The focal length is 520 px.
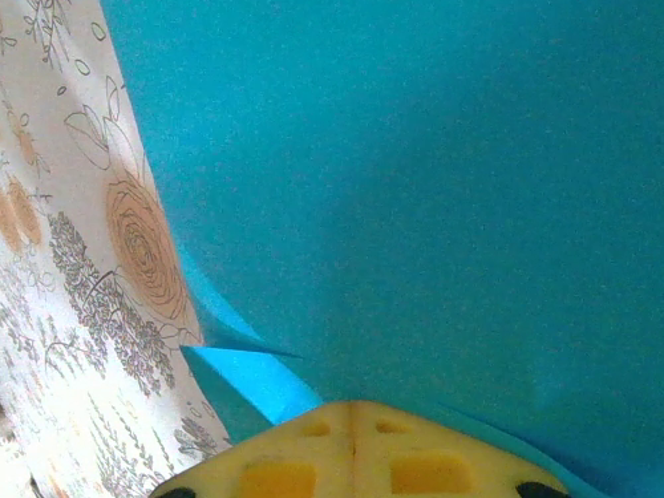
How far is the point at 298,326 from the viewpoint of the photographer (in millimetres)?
97

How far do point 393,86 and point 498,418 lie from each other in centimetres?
4.6

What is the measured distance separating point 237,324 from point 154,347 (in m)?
0.06

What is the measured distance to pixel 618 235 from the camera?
0.05 m

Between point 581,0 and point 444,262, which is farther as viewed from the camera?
point 444,262

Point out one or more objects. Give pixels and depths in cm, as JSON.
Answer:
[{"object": "sheet", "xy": [452, 150], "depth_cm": 6.1}]

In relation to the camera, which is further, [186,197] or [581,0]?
[186,197]

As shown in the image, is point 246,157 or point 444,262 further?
point 246,157

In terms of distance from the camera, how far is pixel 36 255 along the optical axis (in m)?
0.22

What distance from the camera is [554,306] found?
5.8 centimetres

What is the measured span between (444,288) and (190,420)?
116mm

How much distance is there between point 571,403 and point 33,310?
0.27 m

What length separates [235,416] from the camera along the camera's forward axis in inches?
5.08

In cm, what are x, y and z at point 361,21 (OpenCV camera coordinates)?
(0.4, -2.8, 6.3)

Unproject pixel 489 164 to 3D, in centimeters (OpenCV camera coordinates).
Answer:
(1.8, -1.0, 5.8)

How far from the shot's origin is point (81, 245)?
174 mm

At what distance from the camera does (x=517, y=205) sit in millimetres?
57

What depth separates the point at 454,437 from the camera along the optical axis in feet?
0.25
